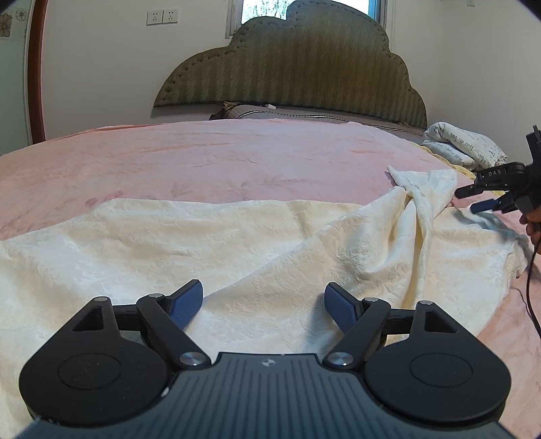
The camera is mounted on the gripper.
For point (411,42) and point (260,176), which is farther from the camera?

Point (411,42)

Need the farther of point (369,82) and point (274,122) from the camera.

Point (369,82)

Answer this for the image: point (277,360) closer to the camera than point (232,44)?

Yes

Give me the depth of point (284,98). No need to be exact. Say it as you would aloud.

One hundred forty-seven centimetres

